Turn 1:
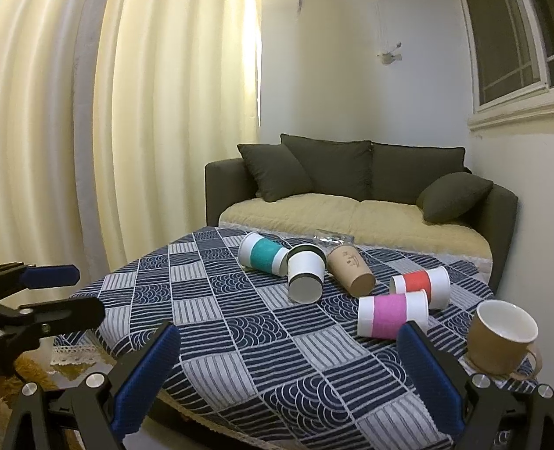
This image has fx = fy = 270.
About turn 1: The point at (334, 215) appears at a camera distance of 1.094 m.
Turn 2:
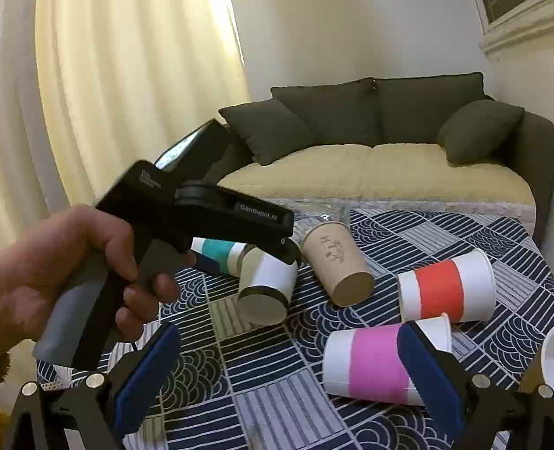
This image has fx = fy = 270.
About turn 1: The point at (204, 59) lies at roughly 1.283 m from the camera.
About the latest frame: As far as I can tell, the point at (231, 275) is 0.391 m from the camera.
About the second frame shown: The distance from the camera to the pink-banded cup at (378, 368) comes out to 0.152 m.
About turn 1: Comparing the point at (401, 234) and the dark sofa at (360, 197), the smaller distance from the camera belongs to the point at (401, 234).
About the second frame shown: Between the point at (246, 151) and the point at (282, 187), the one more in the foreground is the point at (282, 187).
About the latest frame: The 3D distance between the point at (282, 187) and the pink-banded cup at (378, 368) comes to 0.788 m.
